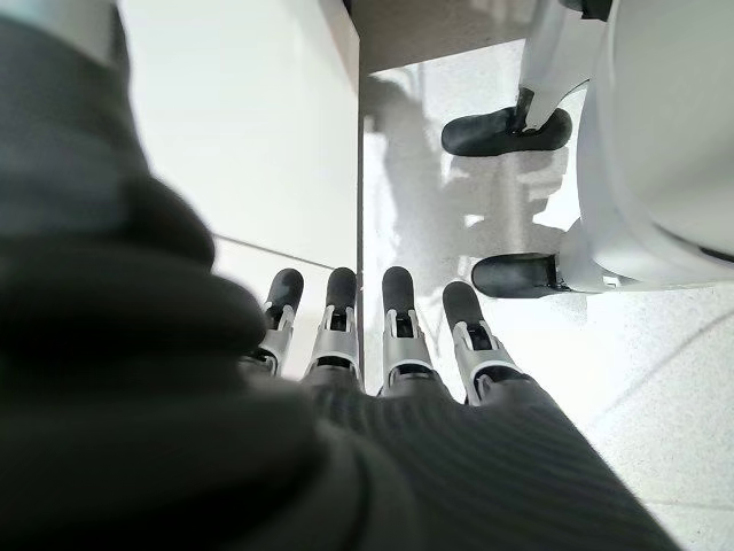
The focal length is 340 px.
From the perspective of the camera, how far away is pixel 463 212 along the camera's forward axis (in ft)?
1.781

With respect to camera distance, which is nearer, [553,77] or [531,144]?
[553,77]

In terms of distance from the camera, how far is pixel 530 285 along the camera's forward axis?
0.458 meters

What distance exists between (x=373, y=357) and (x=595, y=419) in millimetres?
314

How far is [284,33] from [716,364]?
64.8 cm

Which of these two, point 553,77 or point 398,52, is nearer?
point 553,77

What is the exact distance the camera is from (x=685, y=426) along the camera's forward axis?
42.0 cm

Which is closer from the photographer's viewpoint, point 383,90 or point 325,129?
point 325,129

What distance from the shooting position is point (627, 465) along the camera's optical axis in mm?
438

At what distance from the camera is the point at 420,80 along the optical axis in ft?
1.940

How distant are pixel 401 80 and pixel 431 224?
26.9cm

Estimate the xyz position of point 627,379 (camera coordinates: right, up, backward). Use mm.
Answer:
(385, -133, -448)

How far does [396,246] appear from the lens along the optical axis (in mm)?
573

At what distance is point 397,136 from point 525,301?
344 millimetres

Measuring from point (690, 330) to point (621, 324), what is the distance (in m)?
0.078

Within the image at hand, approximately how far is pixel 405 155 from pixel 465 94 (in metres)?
0.135

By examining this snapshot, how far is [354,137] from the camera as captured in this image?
53.0 cm

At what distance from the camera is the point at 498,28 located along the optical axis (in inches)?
21.93

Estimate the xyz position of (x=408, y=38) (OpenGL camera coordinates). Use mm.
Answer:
(127, 429, -606)

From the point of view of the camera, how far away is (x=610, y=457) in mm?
446

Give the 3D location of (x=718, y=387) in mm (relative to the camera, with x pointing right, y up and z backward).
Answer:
(478, -136, -411)
